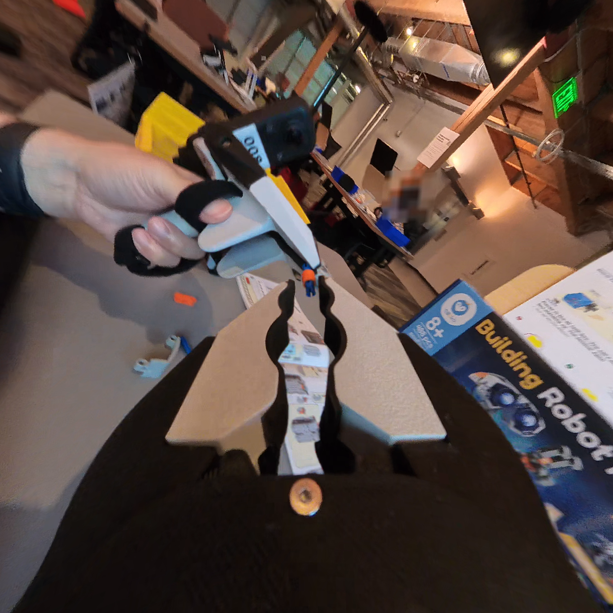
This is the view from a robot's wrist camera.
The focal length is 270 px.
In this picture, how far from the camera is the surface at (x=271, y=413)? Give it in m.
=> 0.071m
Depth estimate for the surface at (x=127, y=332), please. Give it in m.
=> 0.261m
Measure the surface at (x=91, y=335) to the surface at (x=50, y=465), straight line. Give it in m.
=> 0.102m
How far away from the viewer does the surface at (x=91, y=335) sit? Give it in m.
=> 0.237m
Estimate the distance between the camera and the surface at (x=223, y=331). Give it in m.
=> 0.098m
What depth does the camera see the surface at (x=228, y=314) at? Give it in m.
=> 0.368m
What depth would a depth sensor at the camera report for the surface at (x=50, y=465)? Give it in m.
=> 0.170m
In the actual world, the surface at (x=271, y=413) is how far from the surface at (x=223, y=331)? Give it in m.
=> 0.039m
